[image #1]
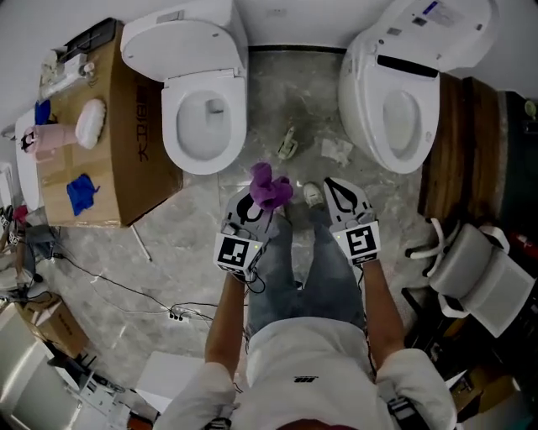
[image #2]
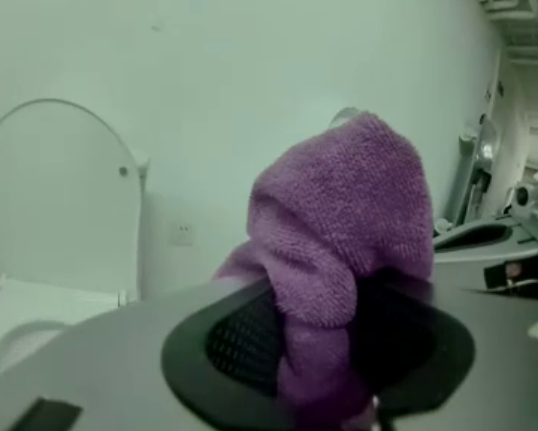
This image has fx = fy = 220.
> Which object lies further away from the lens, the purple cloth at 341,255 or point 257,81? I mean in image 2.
point 257,81
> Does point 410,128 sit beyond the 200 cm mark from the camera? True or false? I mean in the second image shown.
False.
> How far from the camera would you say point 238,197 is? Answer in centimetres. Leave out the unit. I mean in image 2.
78.7
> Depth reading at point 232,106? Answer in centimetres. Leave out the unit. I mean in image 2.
64.6
